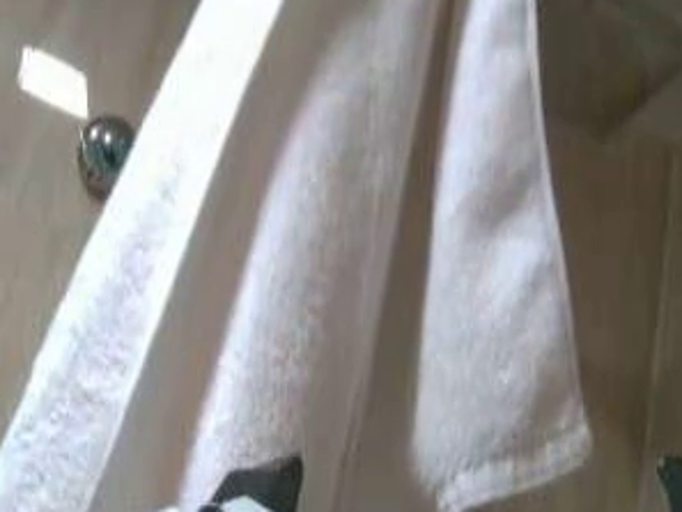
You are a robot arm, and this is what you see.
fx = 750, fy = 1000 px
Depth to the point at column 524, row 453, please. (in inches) Around 15 in.
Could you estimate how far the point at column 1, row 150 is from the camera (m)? Around 1.13 m.
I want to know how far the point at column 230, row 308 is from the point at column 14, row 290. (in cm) Around 77 cm.
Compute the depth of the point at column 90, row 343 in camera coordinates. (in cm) Around 40 cm.
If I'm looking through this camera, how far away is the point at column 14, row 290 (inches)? Around 43 in.
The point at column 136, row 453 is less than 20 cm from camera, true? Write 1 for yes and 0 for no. 0
